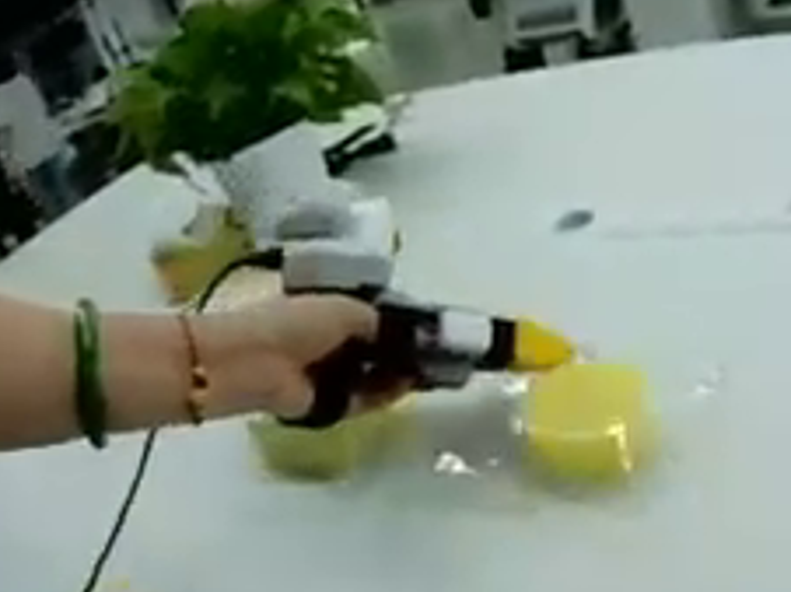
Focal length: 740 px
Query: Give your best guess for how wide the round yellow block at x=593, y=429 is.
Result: Approx. 7.0 centimeters.
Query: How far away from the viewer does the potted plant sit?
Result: Approx. 84.7 centimeters.
